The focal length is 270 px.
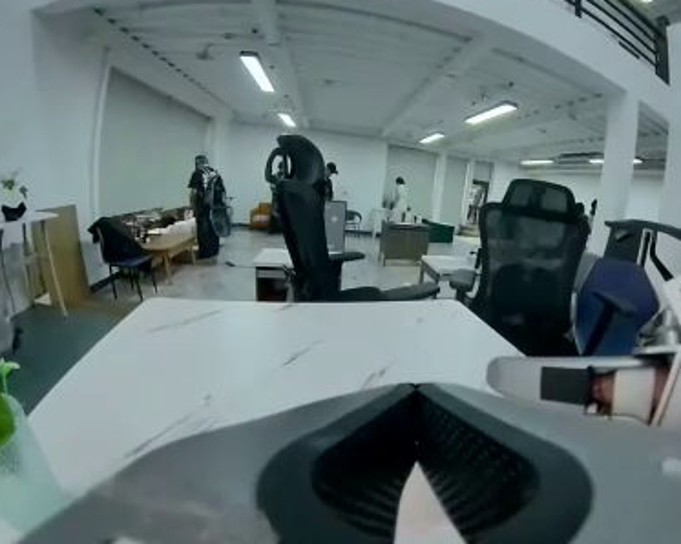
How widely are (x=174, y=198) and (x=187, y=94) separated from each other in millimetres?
1710

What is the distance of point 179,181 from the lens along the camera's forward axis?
14.873 feet

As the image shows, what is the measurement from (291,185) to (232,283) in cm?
284.9

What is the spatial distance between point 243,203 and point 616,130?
5926mm

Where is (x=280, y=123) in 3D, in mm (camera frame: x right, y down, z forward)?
(-1242, -2781, 4874)

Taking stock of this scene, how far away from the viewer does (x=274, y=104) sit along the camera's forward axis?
465.4 centimetres

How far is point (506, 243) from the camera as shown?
3.493ft

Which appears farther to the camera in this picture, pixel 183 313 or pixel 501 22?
pixel 501 22

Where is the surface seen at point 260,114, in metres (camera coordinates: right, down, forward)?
(-1.602, -2.870, 4.699)

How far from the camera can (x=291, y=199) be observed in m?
0.876

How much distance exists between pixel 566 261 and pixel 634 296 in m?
0.494

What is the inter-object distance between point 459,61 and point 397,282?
2.822 metres

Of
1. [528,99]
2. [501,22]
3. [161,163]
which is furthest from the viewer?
[161,163]

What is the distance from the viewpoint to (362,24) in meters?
1.930

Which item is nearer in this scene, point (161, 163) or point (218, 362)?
point (218, 362)

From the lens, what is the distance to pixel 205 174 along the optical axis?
3.674 meters

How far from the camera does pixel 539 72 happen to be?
1.886 m

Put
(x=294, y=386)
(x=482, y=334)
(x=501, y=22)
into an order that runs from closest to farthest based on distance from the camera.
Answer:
(x=294, y=386), (x=482, y=334), (x=501, y=22)

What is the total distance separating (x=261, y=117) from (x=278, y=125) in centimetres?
34.5

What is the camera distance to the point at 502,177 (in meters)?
4.101

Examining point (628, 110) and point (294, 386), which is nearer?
point (294, 386)

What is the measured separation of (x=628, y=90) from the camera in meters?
1.299

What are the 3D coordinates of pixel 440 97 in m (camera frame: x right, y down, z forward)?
(1.359, -2.529, 3.306)
